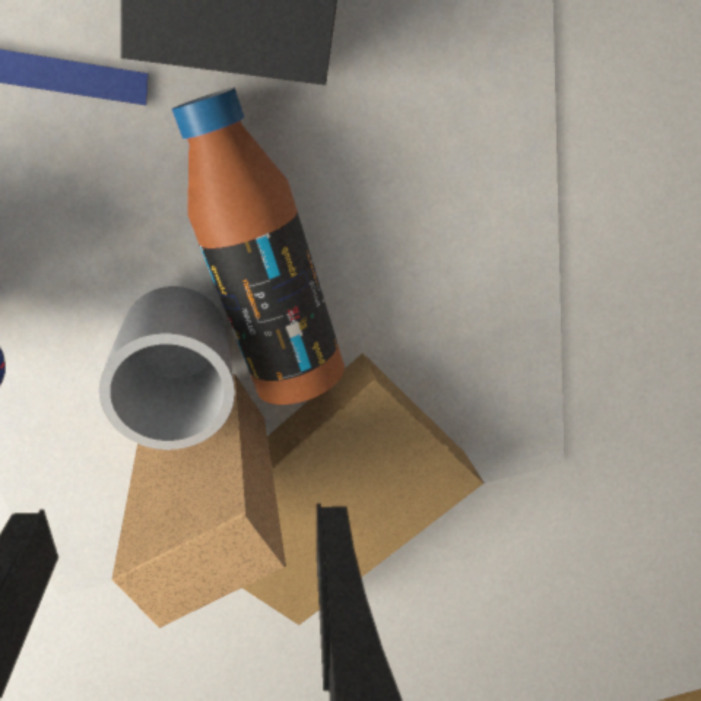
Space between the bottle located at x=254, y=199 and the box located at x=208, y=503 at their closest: 11mm
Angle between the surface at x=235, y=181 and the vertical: 67°
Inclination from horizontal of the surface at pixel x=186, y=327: 89°
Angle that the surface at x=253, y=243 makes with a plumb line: 88°
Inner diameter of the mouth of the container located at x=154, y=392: 52mm
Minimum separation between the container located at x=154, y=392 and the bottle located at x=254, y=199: 4mm
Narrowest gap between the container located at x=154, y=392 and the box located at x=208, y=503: 8mm
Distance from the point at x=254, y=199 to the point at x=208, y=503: 136mm
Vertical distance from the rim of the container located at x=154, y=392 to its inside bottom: 61mm
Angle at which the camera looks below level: 61°
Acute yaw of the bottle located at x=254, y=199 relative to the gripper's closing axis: 74°
